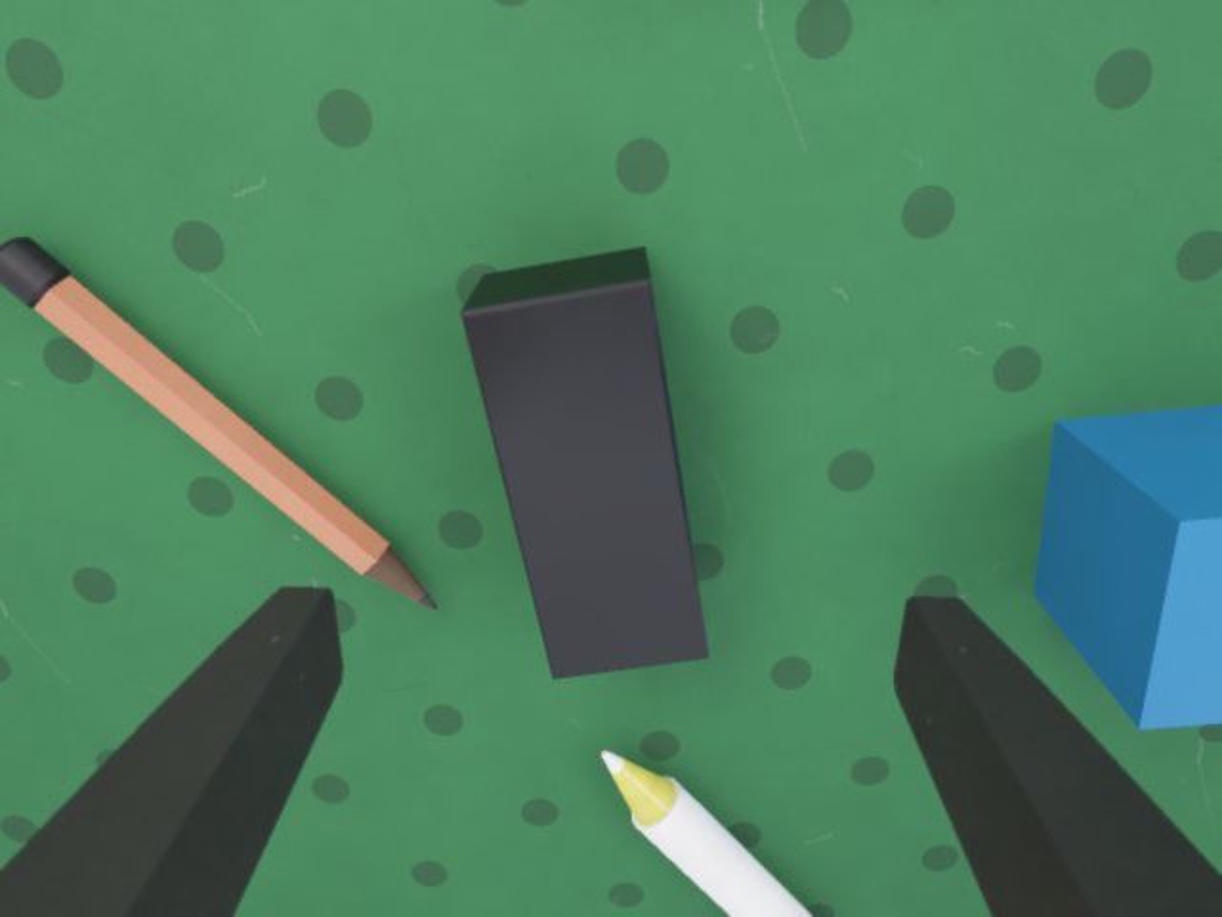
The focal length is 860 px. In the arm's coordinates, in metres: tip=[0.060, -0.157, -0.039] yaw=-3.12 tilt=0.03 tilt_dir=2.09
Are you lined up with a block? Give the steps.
Block: pixel (589, 459)
Spot straight below the gripper: (617, 491)
Offset right in the image ≈ -0.004 m
Offset up in the image ≈ 0.005 m
Image right, in the arm's axes = (cos(yaw), sin(yaw)) = (cos(-3.12), sin(-3.12)) = (-1.000, -0.022)
Image up, in the arm's axes = (-sin(yaw), cos(yaw)) = (0.022, -1.000)
Move = offset right × image right + offset up × image up = -0.004 × (-1.000, -0.022) + 0.005 × (0.022, -1.000) = (0.004, -0.005) m
Target = tip + move = (0.060, -0.157) + (0.004, -0.005) = (0.064, -0.162) m
Length of the move = √(0.004² + (-0.005)²) = 0.006 m
Lined up (within 0.02 m)? 0.006 < 0.02, so yes
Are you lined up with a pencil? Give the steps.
Pencil: pixel (199, 413)
Spot straight below the gripper: (617, 491)
Offset right in the image ≈ -0.071 m
Offset up in the image ≈ 0.006 m
Image right, in the arm's axes = (cos(yaw), sin(yaw)) = (cos(-3.12), sin(-3.12)) = (-1.000, -0.022)
Image up, in the arm's axes = (-sin(yaw), cos(yaw)) = (0.022, -1.000)
Move = offset right × image right + offset up × image up = -0.071 × (-1.000, -0.022) + 0.006 × (0.022, -1.000) = (0.071, -0.004) m
Target = tip + move = (0.060, -0.157) + (0.071, -0.004) = (0.131, -0.161) m
Length of the move = √(0.071² + (-0.004)²) = 0.071 m
Lined up (within 0.02 m)? 0.071 ≥ 0.02, so no
